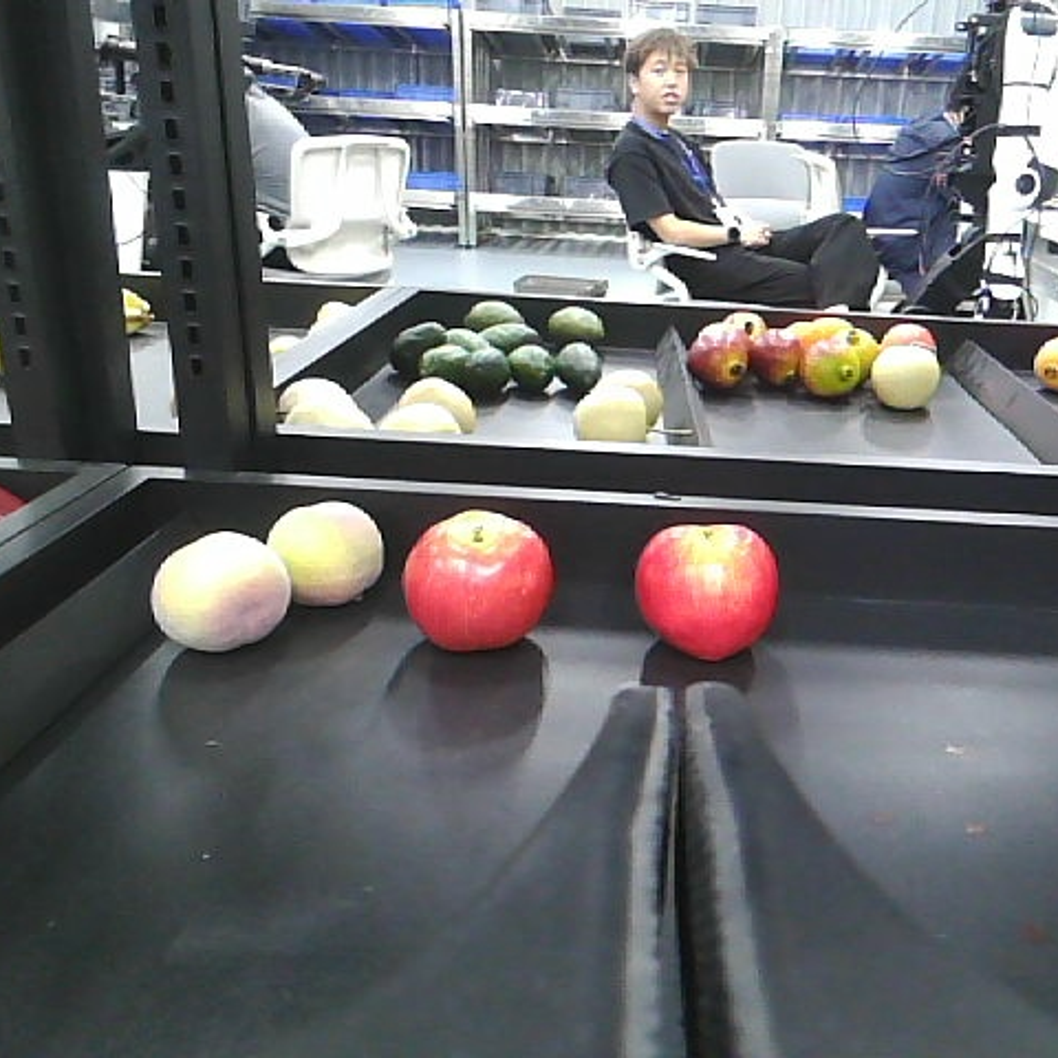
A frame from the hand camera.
Would the gripper, opening to 8 inches, be wide enough for the red apple?
yes
The camera is staying still. Which way should the red apple move so it's centred from side to side in the photo?
left
